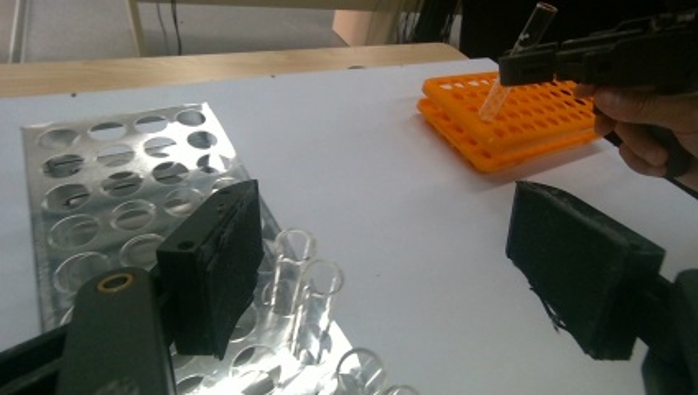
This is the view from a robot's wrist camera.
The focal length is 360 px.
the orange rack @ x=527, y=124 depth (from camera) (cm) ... 37.4
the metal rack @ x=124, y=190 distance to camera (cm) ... 17.9
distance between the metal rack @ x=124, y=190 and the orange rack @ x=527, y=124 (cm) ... 36.7
